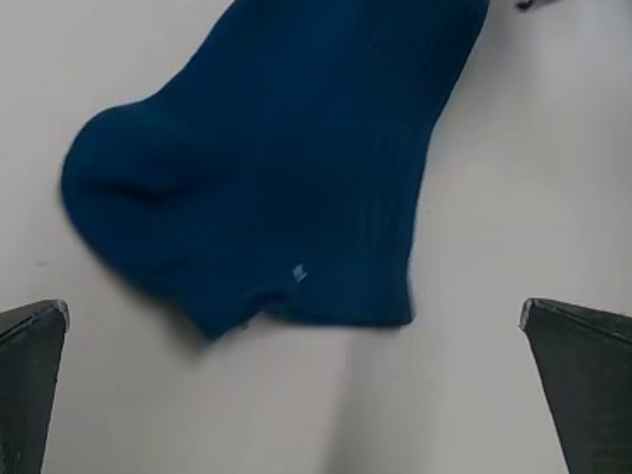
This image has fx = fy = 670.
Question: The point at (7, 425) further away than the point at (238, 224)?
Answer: No.

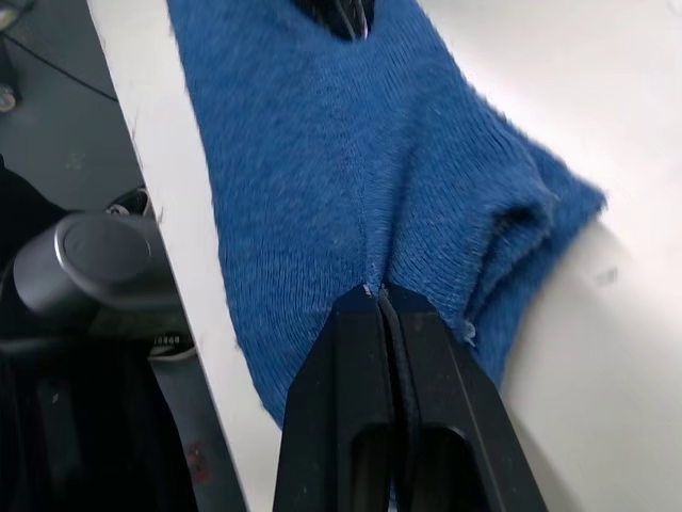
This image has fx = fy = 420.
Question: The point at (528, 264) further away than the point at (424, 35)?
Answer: No.

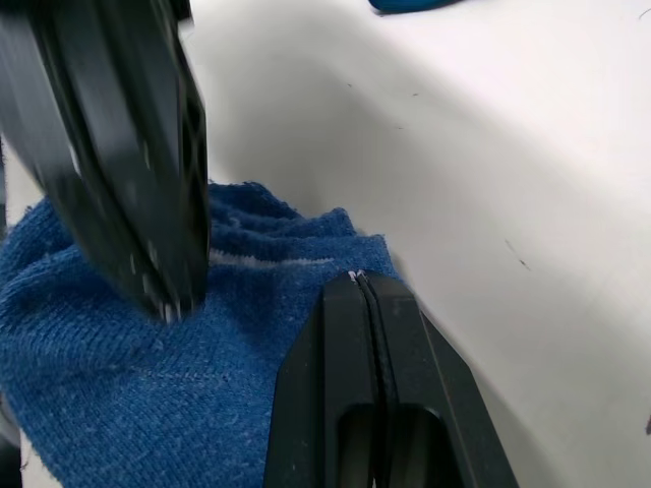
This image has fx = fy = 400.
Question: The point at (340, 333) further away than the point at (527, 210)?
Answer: No.

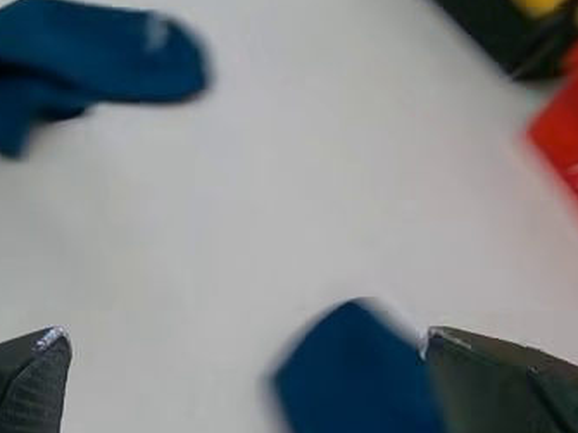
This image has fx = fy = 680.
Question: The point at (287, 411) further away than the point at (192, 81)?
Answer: No.

